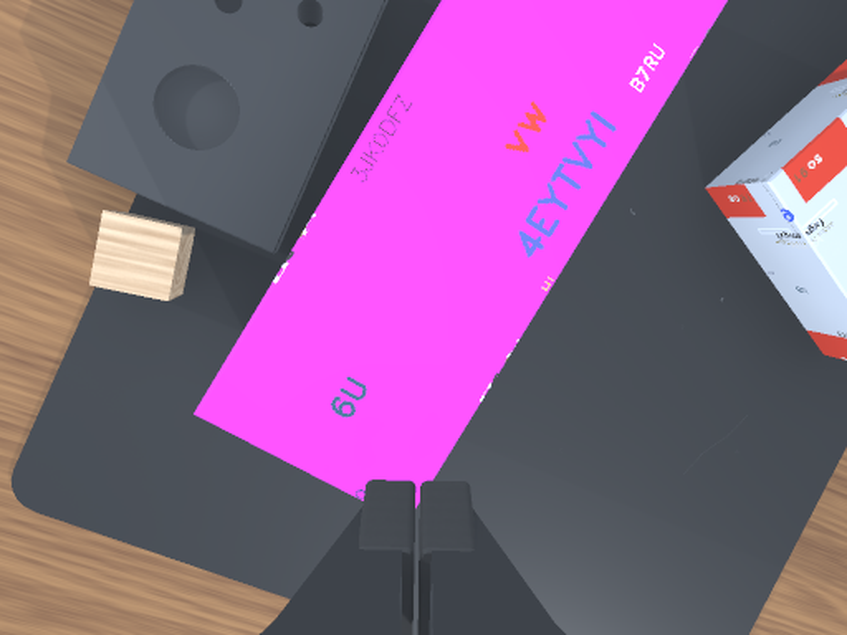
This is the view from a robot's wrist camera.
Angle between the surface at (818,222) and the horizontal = 0°
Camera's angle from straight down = 13°
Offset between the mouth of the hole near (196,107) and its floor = 0.5 cm
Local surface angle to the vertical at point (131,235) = 90°
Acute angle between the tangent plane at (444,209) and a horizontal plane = 0°
